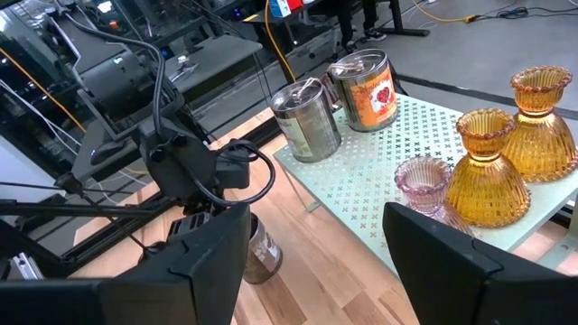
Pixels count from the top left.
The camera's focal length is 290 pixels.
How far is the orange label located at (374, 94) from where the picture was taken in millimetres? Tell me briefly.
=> From the viewpoint of this photo, the orange label located at (374, 94) is 382 millimetres away.
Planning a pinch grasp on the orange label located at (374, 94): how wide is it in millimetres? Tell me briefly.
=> The orange label located at (374, 94) measures 56 millimetres across.
